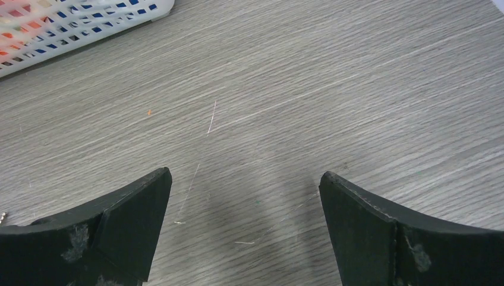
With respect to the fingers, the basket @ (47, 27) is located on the left.
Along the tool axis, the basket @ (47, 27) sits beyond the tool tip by 0.118 m.
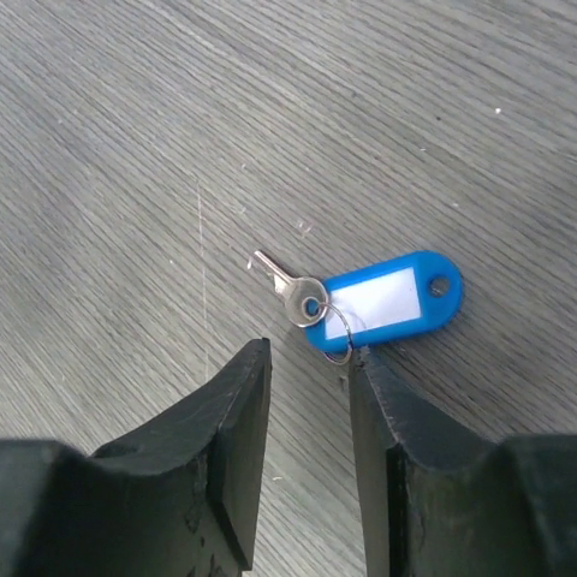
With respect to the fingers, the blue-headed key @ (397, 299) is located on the right.
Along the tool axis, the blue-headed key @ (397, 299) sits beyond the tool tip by 0.006 m.
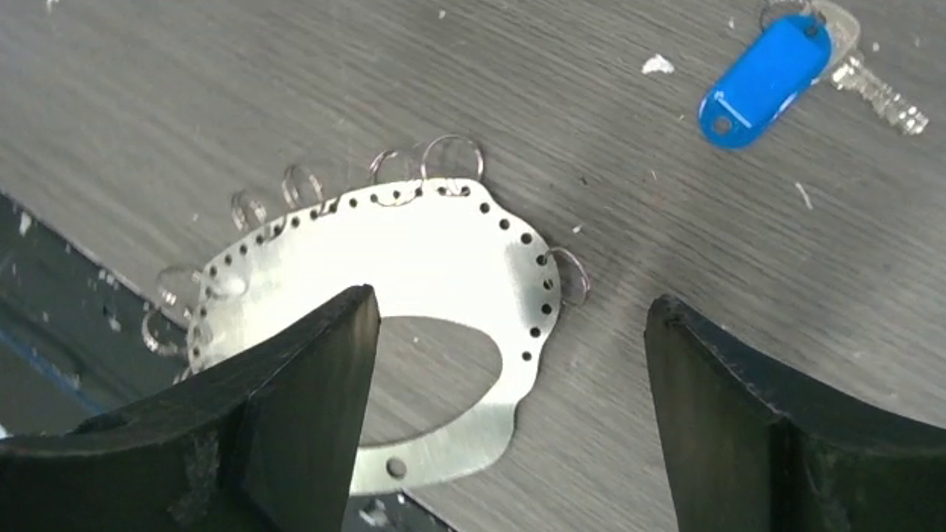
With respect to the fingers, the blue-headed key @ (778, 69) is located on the right.
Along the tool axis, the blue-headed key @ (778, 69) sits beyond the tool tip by 0.092 m.
